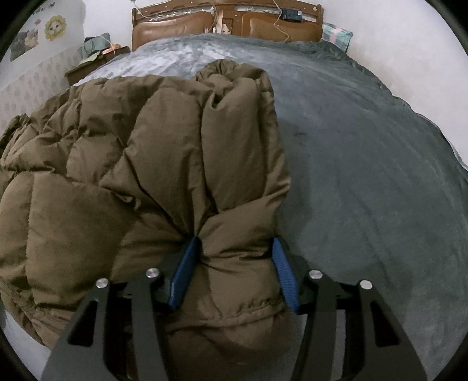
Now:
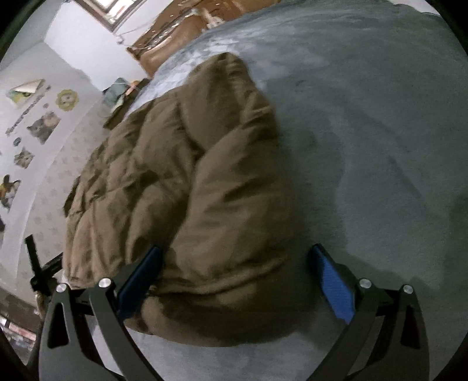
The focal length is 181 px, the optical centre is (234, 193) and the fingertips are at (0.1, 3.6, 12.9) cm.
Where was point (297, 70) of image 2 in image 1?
[298, 121]
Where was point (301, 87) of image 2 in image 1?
[299, 140]
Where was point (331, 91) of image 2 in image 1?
[329, 159]
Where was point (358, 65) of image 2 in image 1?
[355, 143]
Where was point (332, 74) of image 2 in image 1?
[331, 140]
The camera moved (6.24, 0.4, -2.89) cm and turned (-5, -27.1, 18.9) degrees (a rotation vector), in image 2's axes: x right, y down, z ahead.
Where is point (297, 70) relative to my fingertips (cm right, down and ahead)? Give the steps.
Match in image 1: (298, 121)
Lens distortion: too large to triangulate
Depth: about 20.1 cm
Right of the camera: about 8.9 cm
Down from the camera: about -17.3 cm
Offset = (right, down, depth) - fingertips = (8.9, -17.3, 20.1) - (0.1, 3.6, 12.9) = (8.8, -20.9, 7.2) cm
Between the fingers? no
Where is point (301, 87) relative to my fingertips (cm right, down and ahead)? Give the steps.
Match in image 1: (299, 140)
Lens distortion: large, but it mostly cancels out here
Corrected for the turn = (299, 140) rotated by (5, 27.1, -18.9) degrees = (394, 58)
Shift in x = 394 - 301 = 93 px
Pixels from centre = 394 - 234 = 160 px
Depth = (focal length * move right - pixels from centre * move ahead) / shift = (181 * 6.24 - 160 * (-2.89)) / 93 = (1129.44 - (-462.4)) / 93 = 1591.84 / 93 = 17.1 cm
Right of the camera: about 7.6 cm
Down from the camera: about -12.1 cm
Offset = (right, down, depth) - fingertips = (7.6, -12.1, 17.1) - (0.1, 3.6, 12.9) = (7.5, -15.7, 4.2) cm
Between the fingers? no
